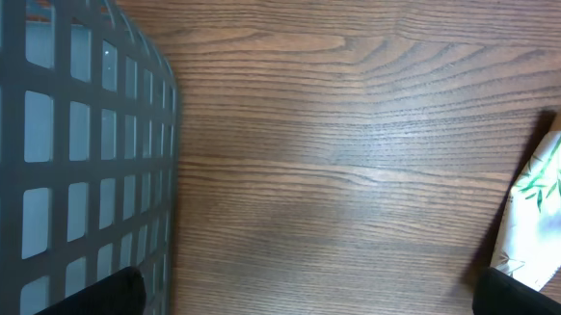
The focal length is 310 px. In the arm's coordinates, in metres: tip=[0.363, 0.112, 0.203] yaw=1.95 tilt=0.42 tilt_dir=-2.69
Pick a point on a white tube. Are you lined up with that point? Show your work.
White tube: at (557, 192)
Where the gripper would land: (308, 201)
Gap right in the image ≈ 0.215 m
Gap up in the image ≈ 0.016 m
Image right, in the arm's axes = (cos(yaw), sin(yaw)) = (cos(1.95), sin(1.95)) = (-0.370, 0.929)
Image up, in the arm's axes = (-sin(yaw), cos(yaw)) = (-0.929, -0.370)
Move = gap right × image right + gap up × image up = 0.215 × (-0.370, 0.929) + 0.016 × (-0.929, -0.370) = (-0.094, 0.194) m
Target = tip + move = (0.363, 0.112) + (-0.094, 0.194) = (0.269, 0.306) m
Length of the move = √((-0.094)² + 0.194²) = 0.216 m
Lined up (within 0.02 m)? 0.216 ≥ 0.02, so no
